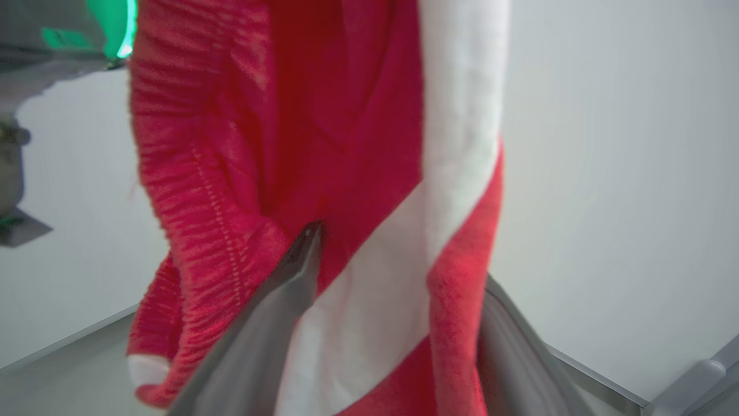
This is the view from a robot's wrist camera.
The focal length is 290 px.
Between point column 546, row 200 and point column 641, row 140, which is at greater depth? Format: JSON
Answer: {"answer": "point column 546, row 200"}
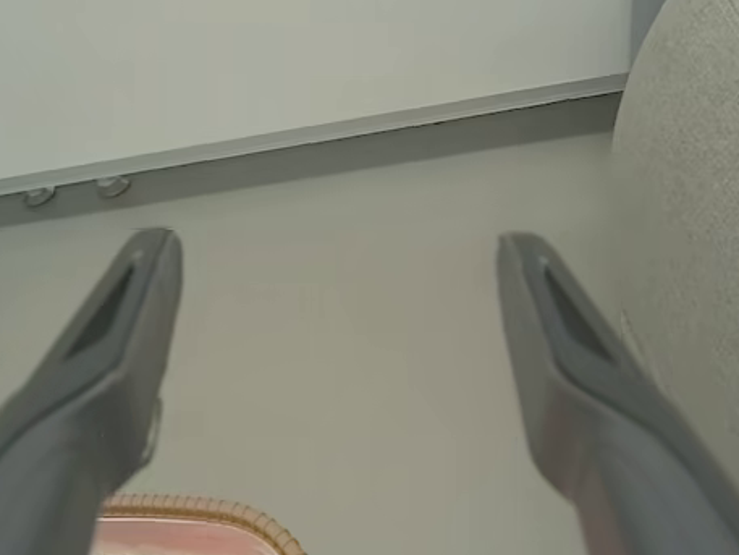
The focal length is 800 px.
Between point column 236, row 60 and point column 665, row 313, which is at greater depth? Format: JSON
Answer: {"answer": "point column 236, row 60"}
